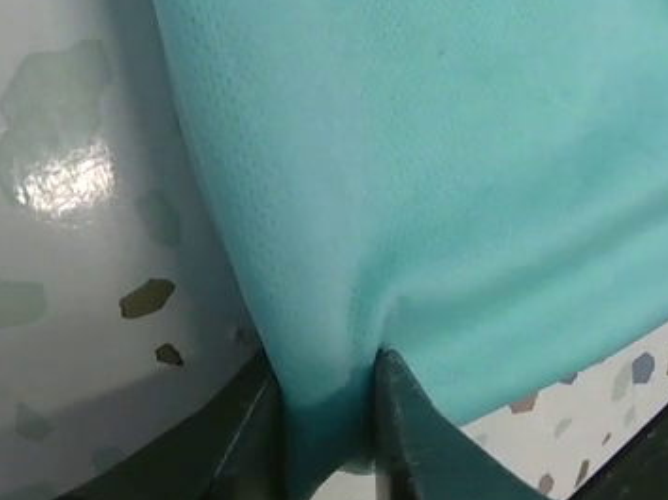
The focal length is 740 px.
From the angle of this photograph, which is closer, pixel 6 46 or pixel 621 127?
pixel 6 46

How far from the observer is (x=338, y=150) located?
5.45 inches

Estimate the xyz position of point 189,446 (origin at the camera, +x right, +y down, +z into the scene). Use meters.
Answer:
(-0.018, 0.025, 0.093)

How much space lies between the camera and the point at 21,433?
4.88 inches

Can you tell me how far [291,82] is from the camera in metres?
0.129

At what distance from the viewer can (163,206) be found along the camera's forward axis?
5.13 inches

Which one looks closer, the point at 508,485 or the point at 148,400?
the point at 508,485

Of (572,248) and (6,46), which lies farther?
(572,248)

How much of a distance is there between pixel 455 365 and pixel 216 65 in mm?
87

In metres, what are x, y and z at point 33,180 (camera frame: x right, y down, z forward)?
(-0.047, -0.011, 0.116)

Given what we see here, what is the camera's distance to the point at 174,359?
0.138 m

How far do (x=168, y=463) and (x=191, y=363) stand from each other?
0.173 feet

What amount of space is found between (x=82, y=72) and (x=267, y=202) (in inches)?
1.41

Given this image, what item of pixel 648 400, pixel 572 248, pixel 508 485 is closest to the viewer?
pixel 508 485

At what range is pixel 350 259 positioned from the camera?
0.141 metres

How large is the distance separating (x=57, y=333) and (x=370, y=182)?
6.4 centimetres

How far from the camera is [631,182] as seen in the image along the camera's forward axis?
0.191 meters

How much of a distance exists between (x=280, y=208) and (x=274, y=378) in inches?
1.15

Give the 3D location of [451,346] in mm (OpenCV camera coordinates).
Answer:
(27, 22, 166)

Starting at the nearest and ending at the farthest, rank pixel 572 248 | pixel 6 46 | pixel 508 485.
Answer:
pixel 508 485, pixel 6 46, pixel 572 248

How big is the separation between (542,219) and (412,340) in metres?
0.046

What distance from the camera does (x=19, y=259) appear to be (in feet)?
0.386

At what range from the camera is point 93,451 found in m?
0.132
